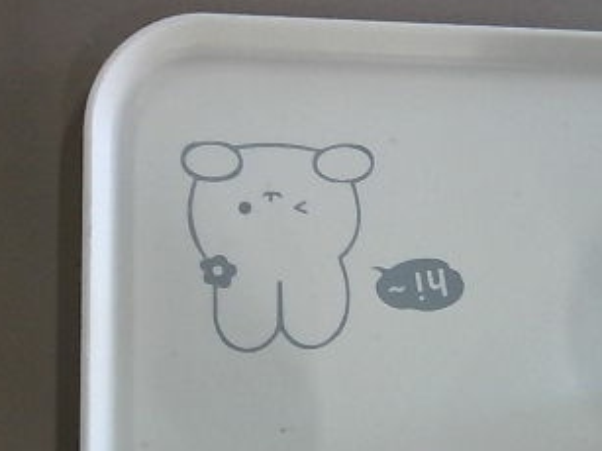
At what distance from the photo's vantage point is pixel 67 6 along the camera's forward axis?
0.878ft

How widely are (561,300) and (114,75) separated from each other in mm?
157

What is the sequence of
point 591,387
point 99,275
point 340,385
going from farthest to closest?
point 591,387 > point 340,385 > point 99,275

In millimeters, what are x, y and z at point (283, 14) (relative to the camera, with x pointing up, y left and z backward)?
(66, 6, -285)

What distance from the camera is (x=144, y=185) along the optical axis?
0.267 metres

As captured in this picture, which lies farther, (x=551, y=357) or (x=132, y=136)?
(x=551, y=357)

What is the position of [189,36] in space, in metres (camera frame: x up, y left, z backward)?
(0.056, 0.033, -0.268)

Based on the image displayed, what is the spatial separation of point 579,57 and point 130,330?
170 mm

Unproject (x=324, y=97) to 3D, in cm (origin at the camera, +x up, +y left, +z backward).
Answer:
(4.0, -0.7, -28.4)

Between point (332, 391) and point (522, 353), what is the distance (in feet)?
0.206

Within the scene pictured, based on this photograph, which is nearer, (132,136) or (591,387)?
(132,136)

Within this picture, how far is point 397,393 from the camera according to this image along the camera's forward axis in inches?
11.04

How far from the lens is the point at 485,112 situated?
0.297m

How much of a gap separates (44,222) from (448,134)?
12.8cm

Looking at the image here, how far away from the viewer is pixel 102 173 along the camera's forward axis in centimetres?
25.9

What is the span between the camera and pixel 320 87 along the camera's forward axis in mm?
284

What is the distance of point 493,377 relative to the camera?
28.9 centimetres

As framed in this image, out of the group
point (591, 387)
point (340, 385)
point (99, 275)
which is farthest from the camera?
point (591, 387)

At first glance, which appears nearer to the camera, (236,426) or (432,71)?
(236,426)

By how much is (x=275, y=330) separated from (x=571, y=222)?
104mm

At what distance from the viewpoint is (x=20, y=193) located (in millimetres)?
259

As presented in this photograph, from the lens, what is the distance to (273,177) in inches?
10.92

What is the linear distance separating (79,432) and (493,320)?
0.131m
